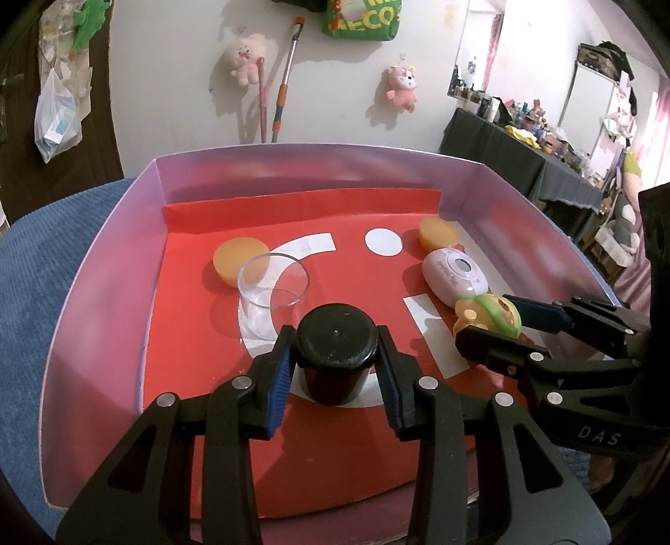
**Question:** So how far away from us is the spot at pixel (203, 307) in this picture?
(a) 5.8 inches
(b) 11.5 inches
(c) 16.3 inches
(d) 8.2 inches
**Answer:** a

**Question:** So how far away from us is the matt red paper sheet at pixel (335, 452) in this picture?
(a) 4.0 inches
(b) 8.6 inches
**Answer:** a

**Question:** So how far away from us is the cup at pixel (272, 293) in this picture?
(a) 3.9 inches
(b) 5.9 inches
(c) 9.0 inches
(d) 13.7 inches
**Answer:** b

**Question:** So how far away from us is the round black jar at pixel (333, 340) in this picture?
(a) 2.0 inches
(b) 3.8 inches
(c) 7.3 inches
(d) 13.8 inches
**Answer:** b

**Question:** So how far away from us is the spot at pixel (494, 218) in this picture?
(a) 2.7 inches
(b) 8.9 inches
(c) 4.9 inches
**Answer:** b

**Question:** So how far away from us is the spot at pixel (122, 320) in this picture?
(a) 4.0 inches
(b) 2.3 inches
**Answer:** a

